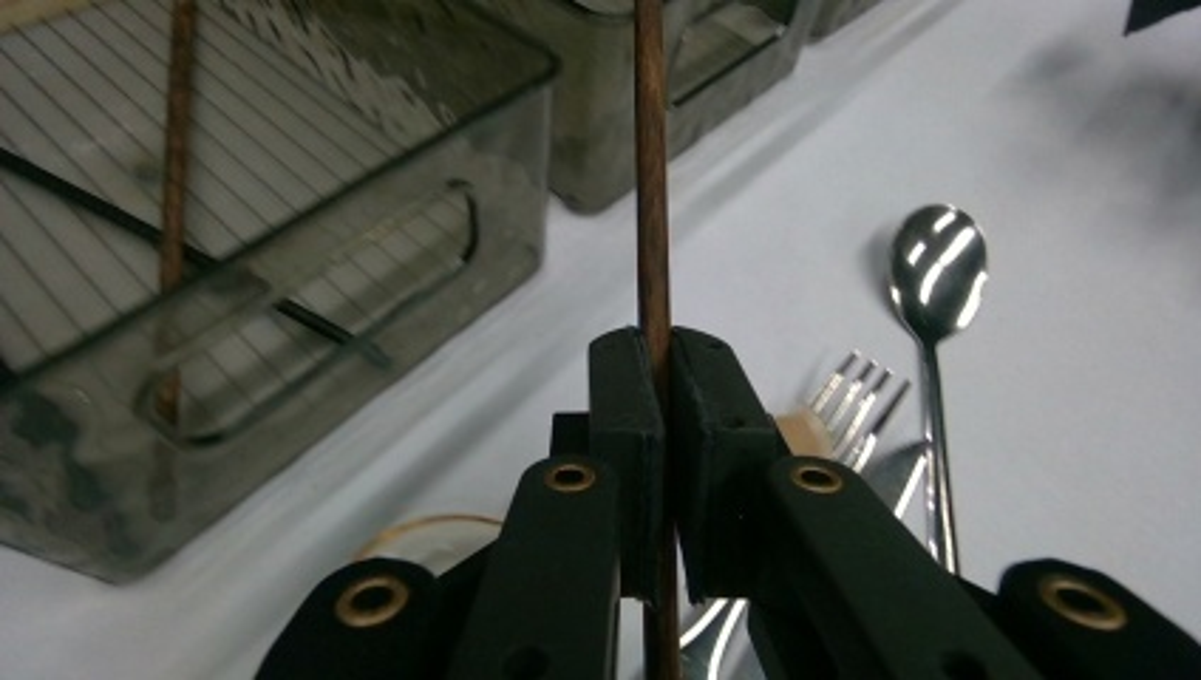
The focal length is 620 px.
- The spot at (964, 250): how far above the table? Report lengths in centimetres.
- Around 1.8 cm.
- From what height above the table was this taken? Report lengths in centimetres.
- Around 16.9 cm.
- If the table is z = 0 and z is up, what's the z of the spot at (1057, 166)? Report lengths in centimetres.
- Around 0.0 cm.
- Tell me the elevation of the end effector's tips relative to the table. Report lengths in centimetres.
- Around 7.1 cm.
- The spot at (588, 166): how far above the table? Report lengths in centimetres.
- Around 2.4 cm.
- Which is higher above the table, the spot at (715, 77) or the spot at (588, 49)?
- The spot at (588, 49).
